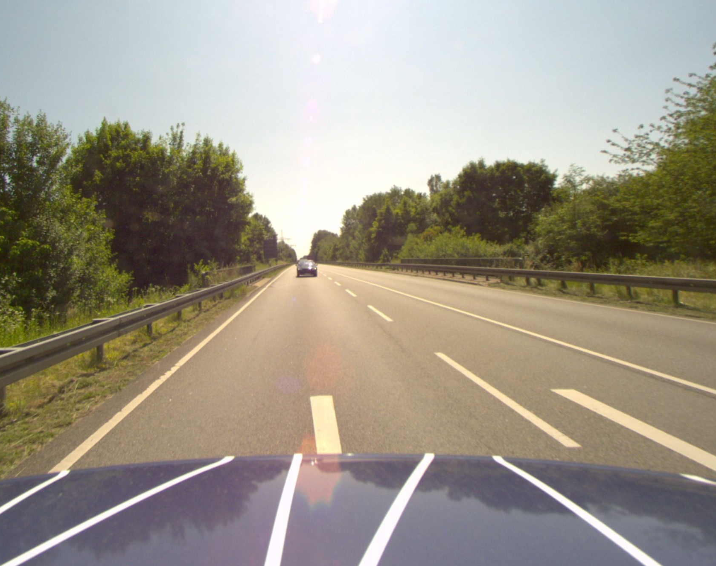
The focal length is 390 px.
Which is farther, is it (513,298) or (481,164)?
(481,164)

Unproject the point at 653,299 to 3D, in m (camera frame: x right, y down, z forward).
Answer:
(8.87, 0.44, 13.57)

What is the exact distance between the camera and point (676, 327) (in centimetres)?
913

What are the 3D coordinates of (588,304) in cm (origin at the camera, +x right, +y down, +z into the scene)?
(649, 58, 1251)

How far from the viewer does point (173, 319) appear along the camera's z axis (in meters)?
9.10

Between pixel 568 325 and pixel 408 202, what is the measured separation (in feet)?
162

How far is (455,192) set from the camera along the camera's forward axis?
161 ft

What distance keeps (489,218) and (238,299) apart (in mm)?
35023

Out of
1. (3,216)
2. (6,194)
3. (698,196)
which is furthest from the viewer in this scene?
(698,196)

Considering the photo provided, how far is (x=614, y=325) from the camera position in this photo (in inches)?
359

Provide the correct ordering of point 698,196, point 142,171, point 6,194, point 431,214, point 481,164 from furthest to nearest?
point 431,214 > point 481,164 > point 142,171 > point 698,196 > point 6,194

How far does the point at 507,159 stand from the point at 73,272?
5049 cm

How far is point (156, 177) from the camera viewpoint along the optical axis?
26.5m

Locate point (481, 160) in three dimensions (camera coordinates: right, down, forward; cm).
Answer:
(1399, -1458, 4790)

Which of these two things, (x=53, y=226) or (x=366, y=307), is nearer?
(x=53, y=226)

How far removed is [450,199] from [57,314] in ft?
148

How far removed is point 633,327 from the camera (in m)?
9.10

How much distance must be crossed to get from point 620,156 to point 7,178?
74.4 ft

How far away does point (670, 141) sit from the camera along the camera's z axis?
686 inches

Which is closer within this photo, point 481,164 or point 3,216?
point 3,216

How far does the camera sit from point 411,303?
1337 centimetres

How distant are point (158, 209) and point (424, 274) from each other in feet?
63.2

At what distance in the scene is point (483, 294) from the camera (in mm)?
15585
